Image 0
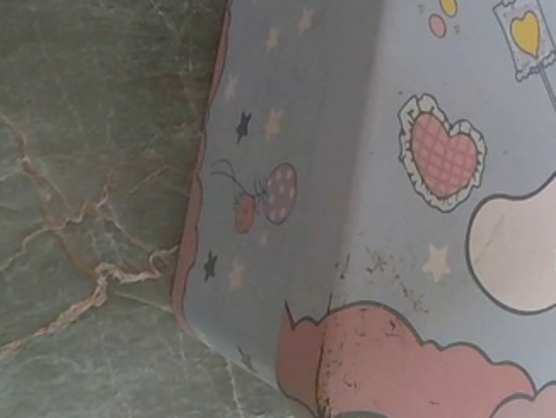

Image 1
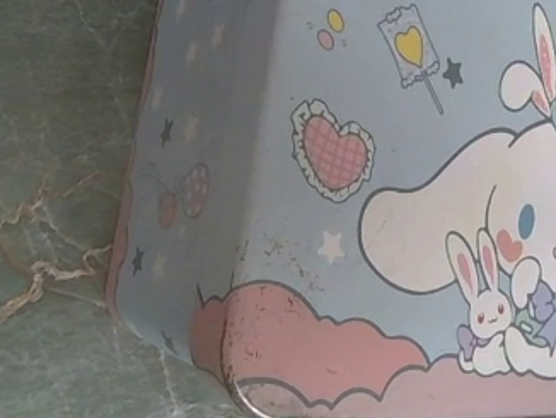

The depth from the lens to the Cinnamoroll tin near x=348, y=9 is 123 millimeters.
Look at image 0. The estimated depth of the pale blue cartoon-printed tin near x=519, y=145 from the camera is 112 millimeters.
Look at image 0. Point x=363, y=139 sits 99 millimeters from the camera.
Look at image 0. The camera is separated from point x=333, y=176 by 103 millimeters.
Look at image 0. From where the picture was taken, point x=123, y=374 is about 161 millimeters away.
